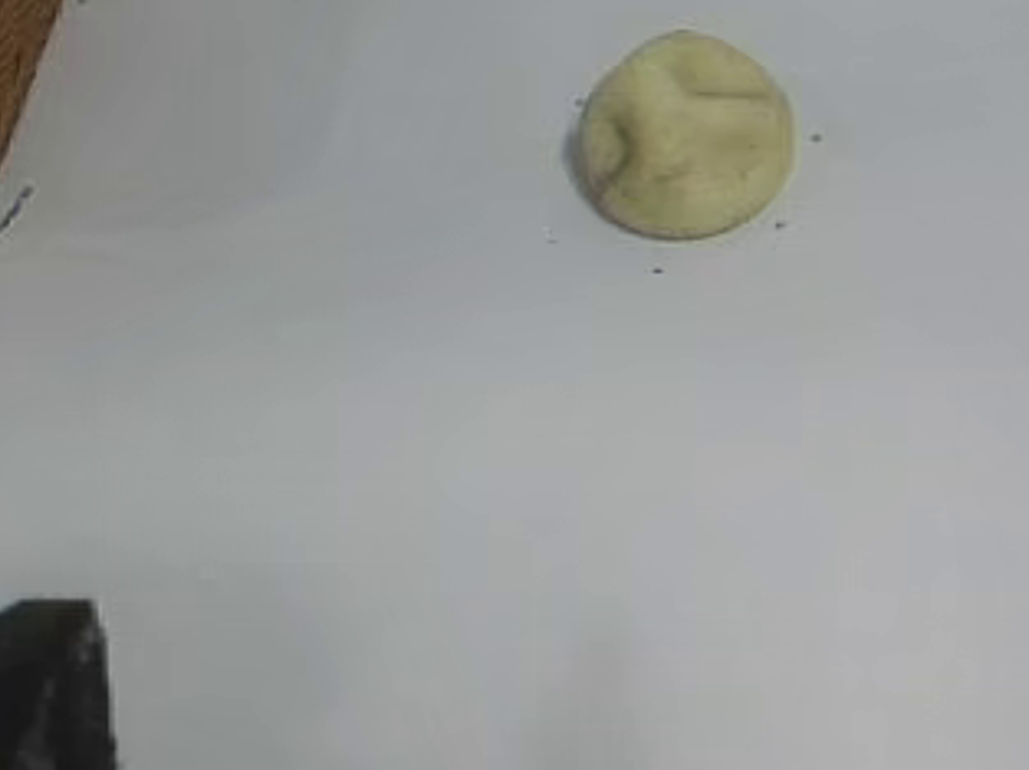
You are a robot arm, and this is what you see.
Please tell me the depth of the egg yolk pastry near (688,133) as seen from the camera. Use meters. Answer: ~0.47 m
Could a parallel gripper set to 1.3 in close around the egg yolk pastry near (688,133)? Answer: No
